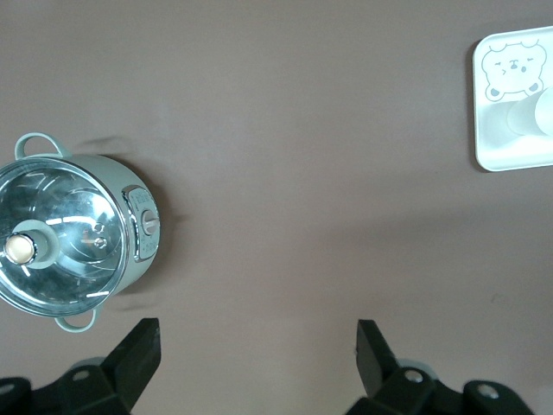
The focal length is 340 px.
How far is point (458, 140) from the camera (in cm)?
57.4
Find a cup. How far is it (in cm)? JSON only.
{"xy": [530, 114], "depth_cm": 54.1}
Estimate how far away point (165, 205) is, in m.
0.613
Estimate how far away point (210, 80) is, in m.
0.577
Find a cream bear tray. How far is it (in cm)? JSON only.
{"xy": [513, 60], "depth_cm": 54.8}
